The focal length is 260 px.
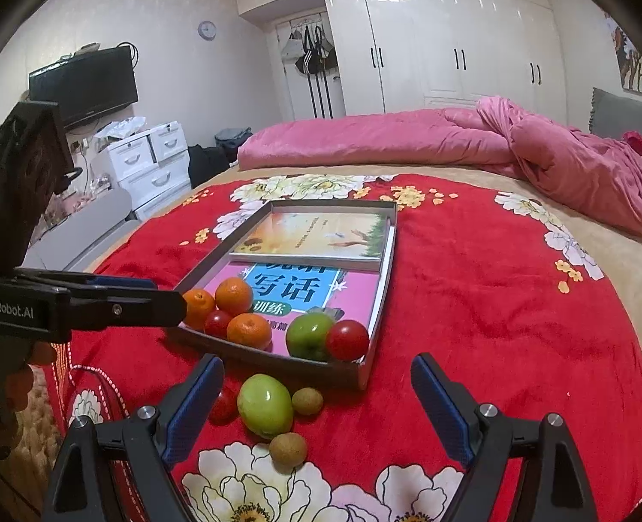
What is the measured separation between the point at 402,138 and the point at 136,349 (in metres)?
0.78

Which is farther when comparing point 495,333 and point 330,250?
point 330,250

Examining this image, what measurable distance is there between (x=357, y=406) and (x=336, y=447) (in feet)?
0.12

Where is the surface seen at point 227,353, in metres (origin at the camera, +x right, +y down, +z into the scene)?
(-0.082, 0.080, 0.211)

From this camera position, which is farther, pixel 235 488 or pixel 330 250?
pixel 330 250

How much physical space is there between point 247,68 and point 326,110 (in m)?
1.17

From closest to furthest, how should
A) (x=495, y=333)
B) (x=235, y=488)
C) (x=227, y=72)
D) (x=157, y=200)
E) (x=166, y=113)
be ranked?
(x=235, y=488) < (x=495, y=333) < (x=157, y=200) < (x=166, y=113) < (x=227, y=72)

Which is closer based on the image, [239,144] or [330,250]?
[330,250]

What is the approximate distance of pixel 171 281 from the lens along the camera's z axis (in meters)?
0.36

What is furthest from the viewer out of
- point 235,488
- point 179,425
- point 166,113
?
point 166,113

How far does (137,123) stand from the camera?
1.10m

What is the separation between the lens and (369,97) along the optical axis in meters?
2.25

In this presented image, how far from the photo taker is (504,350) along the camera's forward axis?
0.18m

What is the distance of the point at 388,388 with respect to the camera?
17.5 centimetres

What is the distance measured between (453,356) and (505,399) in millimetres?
60

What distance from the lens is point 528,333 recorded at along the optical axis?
0.18m

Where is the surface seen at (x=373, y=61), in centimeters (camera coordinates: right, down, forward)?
(50.7, -196.9, 200.0)

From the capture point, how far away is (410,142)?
674 mm

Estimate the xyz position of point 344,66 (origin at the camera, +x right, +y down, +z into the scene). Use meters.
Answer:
(0.237, -1.972, 2.115)

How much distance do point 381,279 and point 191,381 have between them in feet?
0.75

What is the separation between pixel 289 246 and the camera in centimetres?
35.3

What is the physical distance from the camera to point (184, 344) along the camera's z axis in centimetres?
23.7

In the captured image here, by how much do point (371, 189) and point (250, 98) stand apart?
278.0 cm
